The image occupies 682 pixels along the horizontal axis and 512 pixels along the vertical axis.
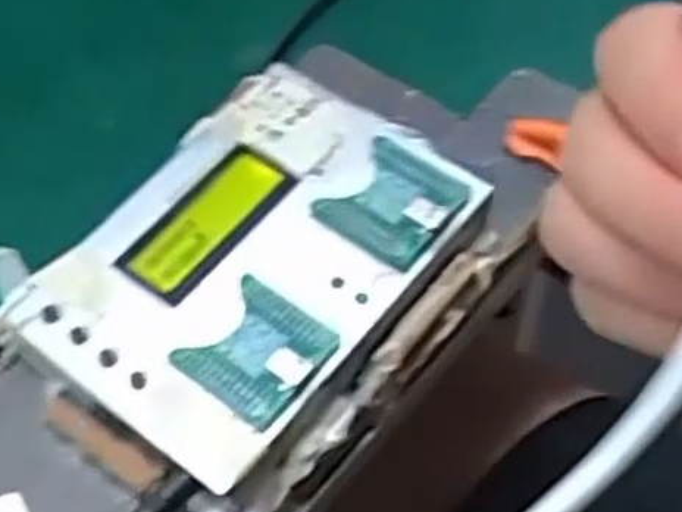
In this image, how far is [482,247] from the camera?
389 millimetres

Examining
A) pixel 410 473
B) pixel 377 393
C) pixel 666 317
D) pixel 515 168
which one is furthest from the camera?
pixel 410 473

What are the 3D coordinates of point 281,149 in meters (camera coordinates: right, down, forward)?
(-0.021, -0.038, 0.386)

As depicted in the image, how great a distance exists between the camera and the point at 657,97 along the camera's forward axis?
211 mm

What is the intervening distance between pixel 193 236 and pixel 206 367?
5.3 cm

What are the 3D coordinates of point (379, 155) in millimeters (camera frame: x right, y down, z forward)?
(14, -35, 382)

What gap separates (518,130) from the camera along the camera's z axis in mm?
414

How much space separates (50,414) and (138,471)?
38 millimetres

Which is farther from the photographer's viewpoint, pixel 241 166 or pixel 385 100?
pixel 385 100

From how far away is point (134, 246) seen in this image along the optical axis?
0.37m

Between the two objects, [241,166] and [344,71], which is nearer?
[241,166]

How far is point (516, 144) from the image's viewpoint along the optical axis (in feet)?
1.36

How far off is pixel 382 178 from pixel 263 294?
6.1 centimetres

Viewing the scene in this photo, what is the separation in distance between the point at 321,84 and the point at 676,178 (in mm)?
223

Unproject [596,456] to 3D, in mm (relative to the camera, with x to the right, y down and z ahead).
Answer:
(50, 40, 214)

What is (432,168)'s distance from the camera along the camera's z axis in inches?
14.80

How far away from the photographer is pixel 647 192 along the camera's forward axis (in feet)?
0.67

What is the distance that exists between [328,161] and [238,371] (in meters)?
0.09

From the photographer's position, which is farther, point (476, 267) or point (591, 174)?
point (476, 267)

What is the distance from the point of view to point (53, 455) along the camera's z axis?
13.82 inches

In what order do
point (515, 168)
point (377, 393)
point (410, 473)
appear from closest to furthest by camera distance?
1. point (377, 393)
2. point (515, 168)
3. point (410, 473)

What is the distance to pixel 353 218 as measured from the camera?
36.9 cm

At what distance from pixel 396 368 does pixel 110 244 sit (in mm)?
106
